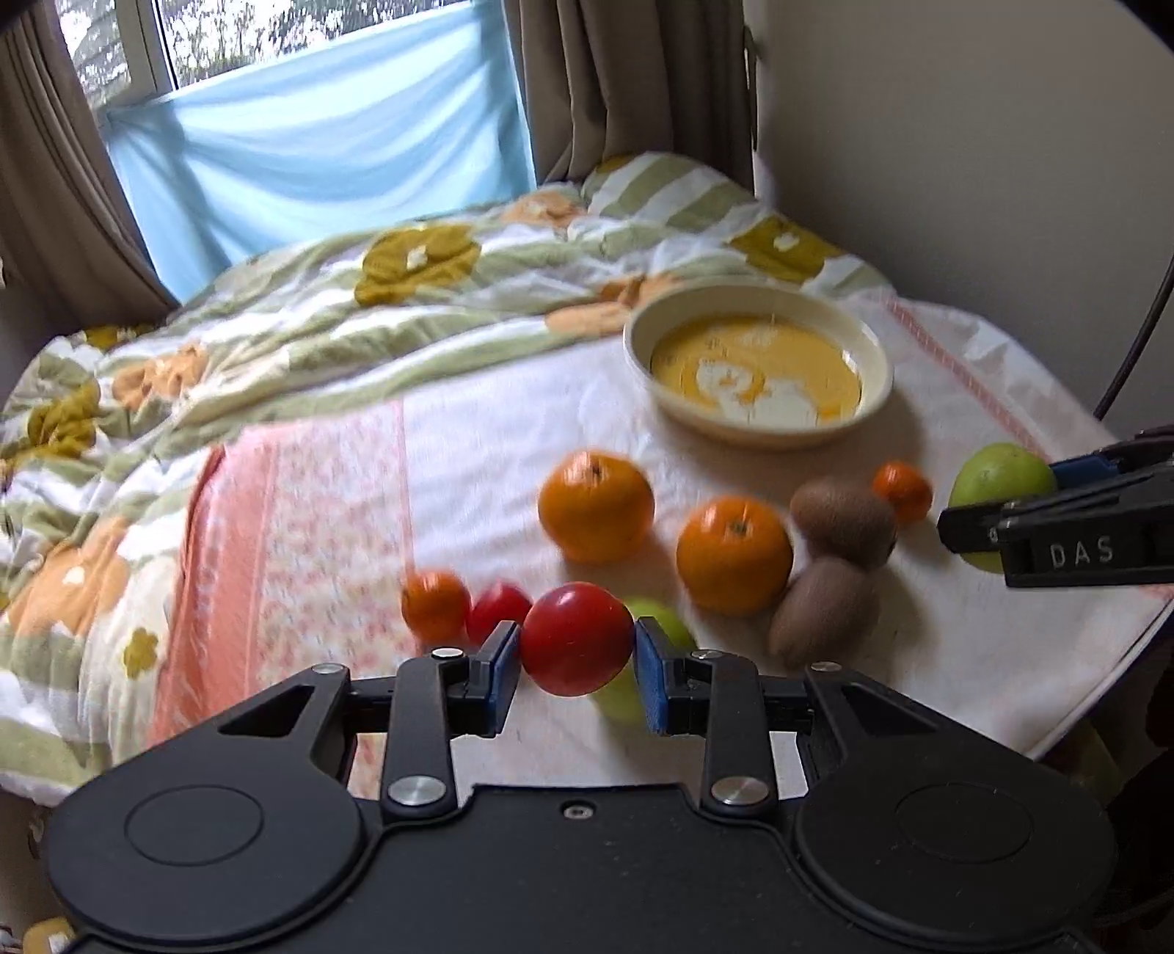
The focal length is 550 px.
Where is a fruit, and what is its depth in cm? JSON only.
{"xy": [596, 505], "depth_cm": 26.8}
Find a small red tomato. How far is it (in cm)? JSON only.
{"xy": [503, 601], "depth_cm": 26.1}
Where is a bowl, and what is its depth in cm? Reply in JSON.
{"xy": [715, 296], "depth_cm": 42.7}
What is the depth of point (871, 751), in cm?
6.5
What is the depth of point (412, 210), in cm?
132.0
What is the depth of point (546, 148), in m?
1.16
